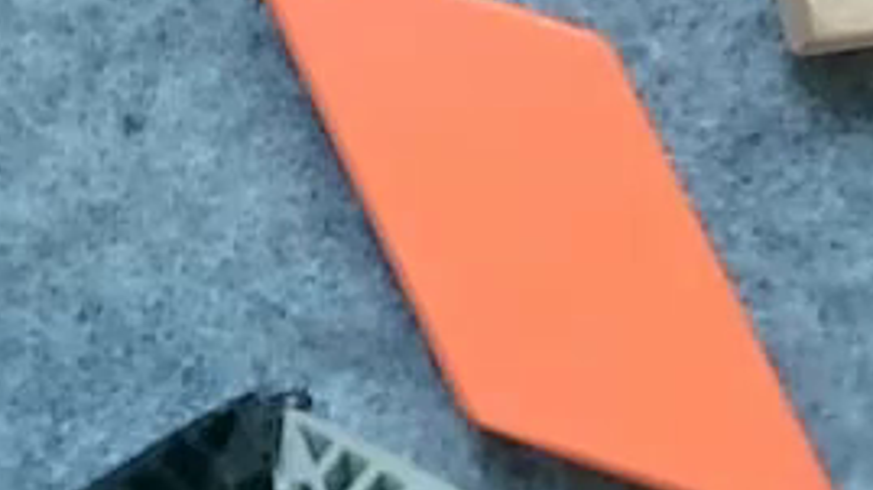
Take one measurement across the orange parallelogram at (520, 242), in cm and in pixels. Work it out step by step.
Real span ≈ 2.5 cm
Edge pixels: (405, 300), (673, 167)
Span in the image = √((673 - 405)² + (300 - 167)²) = 299 px
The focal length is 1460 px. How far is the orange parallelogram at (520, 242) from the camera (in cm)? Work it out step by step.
Depth = focal length · real span / span in the image = 1460 · 2.5 / 299 = 12.2 cm
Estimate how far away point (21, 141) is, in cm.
13.4
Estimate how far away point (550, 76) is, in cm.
12.3
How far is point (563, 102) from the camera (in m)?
0.12
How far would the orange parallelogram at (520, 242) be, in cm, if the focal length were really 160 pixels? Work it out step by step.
Depth = focal length · real span / span in the image = 160 · 2.5 / 299 = 1.3 cm
